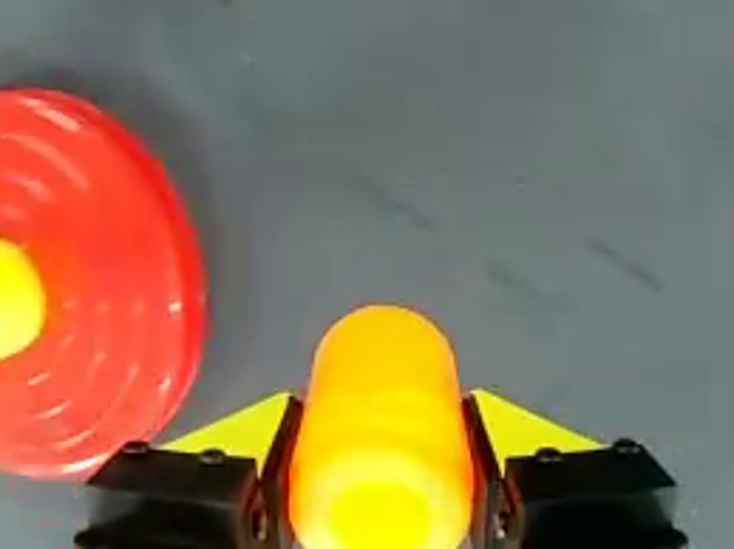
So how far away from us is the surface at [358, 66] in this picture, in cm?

22.9 centimeters

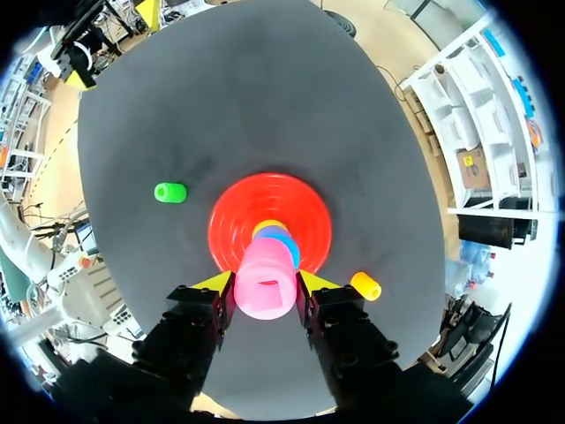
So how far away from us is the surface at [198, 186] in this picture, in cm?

25.8 centimeters

